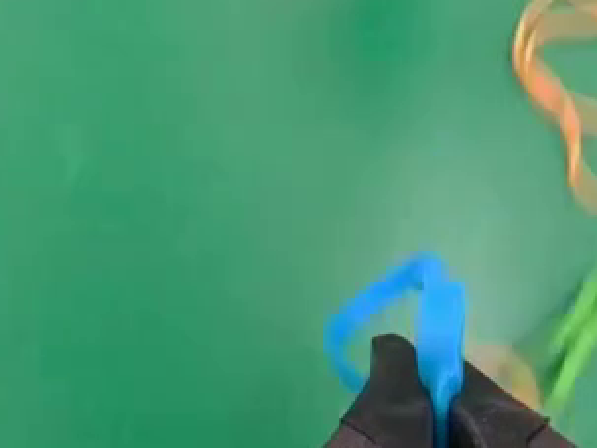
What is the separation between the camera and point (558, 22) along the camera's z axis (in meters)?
0.26

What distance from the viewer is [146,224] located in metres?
0.23

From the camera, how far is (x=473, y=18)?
0.26 metres

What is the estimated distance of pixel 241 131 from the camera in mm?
245

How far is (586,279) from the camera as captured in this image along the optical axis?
226mm

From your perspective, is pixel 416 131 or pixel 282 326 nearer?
pixel 282 326

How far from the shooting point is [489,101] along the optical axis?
0.25 metres

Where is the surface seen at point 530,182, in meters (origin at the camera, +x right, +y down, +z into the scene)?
(0.090, -0.016, 0.240)

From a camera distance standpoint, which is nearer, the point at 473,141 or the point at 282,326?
the point at 282,326

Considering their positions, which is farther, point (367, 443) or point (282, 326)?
point (282, 326)

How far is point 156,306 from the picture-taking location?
0.729 feet

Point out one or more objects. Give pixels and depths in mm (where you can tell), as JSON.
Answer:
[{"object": "green mat", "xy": [22, 162], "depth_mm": 240}, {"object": "thin blue rubber band", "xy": [398, 316]}, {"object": "green band", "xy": [590, 322]}]

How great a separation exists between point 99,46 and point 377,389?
0.21m

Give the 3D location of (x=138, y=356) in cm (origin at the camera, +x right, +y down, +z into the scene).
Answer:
(-5.2, 4.4, 21.6)

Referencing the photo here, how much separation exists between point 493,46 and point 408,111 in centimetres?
4.8

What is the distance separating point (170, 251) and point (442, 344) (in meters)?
0.15

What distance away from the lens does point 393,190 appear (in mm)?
238

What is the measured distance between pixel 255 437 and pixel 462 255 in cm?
9.7
